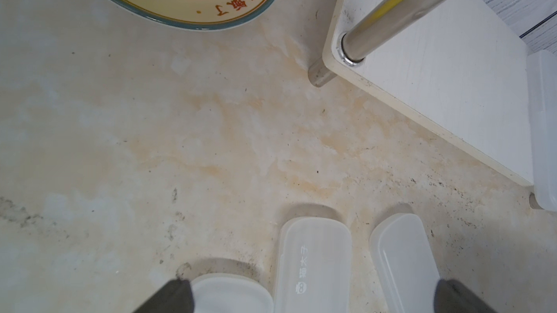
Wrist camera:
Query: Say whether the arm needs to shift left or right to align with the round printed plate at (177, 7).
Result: The answer is left.
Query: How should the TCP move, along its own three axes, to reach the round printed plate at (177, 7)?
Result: Go 10.6 cm to the left, 8.0 cm up and 17.8 cm forward.
